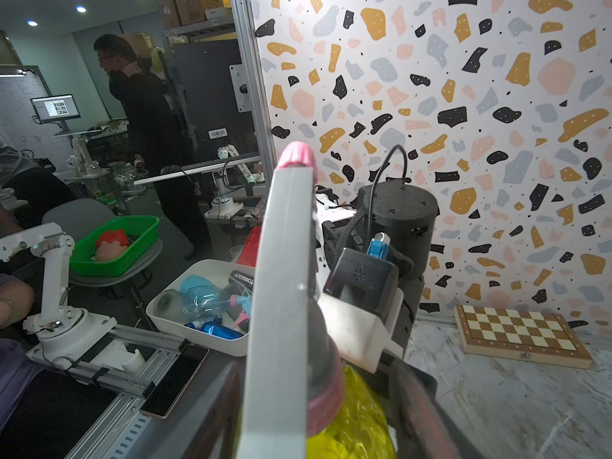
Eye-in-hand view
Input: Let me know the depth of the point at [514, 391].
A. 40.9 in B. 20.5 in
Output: B. 20.5 in
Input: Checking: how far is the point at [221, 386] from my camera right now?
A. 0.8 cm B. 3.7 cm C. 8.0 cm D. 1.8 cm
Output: C. 8.0 cm
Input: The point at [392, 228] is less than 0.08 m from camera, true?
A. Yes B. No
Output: B. No
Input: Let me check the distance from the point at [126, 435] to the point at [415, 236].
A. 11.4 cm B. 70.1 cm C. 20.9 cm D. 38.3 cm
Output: B. 70.1 cm
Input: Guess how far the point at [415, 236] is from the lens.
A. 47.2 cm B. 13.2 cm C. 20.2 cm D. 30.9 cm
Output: C. 20.2 cm
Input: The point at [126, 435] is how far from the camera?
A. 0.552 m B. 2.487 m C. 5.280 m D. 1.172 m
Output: A. 0.552 m
